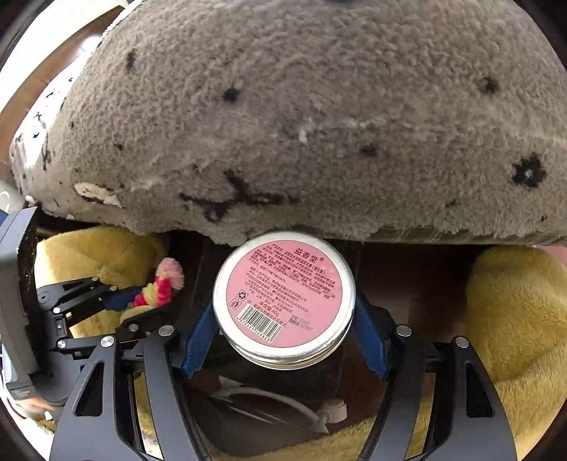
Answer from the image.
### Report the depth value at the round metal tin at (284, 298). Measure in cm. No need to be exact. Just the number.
9

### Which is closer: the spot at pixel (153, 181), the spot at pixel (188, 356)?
spot at pixel (188, 356)

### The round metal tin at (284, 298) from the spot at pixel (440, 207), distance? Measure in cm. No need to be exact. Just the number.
11

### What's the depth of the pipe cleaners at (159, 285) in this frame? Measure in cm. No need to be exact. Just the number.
15

